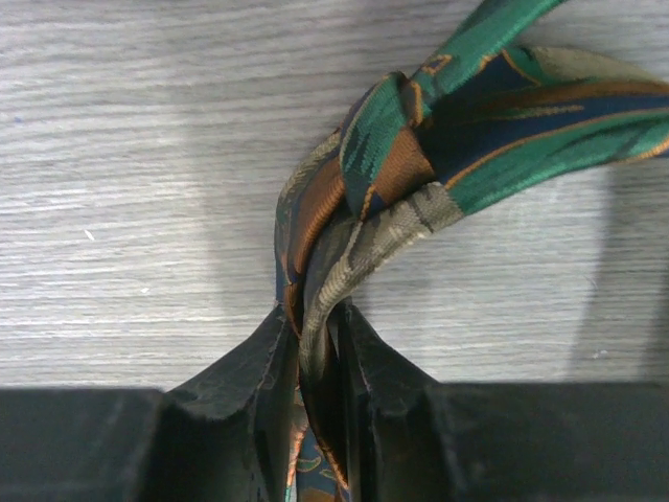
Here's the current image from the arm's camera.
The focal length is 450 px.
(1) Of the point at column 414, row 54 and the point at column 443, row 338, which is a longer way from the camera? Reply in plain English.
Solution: Between the point at column 443, row 338 and the point at column 414, row 54, the one that lies farther from the camera is the point at column 443, row 338.
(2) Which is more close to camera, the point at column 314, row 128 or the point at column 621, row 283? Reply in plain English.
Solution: In the comparison between the point at column 314, row 128 and the point at column 621, row 283, the closer to the camera is the point at column 314, row 128.
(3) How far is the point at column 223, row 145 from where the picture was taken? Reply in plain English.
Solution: The point at column 223, row 145 is at a depth of 12.4 centimetres.
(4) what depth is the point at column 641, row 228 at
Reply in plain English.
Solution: The z-distance from the camera to the point at column 641, row 228 is 13.2 centimetres.
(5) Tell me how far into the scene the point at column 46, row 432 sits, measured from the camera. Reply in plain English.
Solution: Seen from the camera, the point at column 46, row 432 lies at a depth of 3.1 centimetres.
